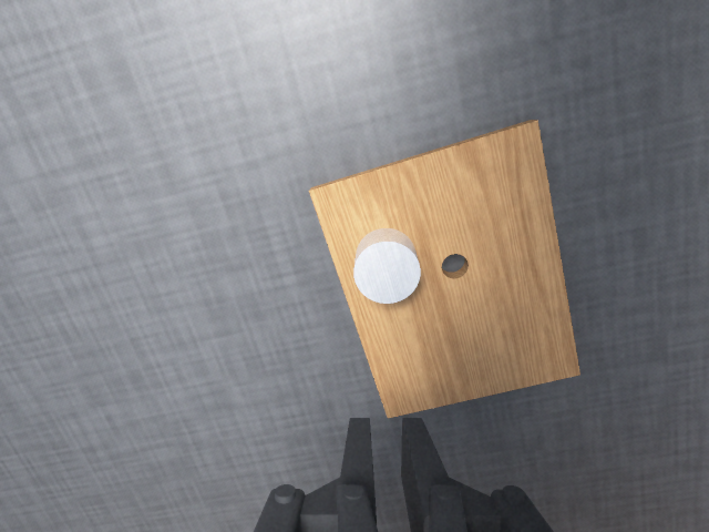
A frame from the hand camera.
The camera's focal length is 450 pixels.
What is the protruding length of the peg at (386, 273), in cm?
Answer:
2.8
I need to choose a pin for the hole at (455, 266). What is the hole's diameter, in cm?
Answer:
1.7
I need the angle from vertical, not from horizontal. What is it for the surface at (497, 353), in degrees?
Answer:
90
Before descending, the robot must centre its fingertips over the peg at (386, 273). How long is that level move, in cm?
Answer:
1.1
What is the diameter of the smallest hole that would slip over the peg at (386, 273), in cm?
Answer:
3.8
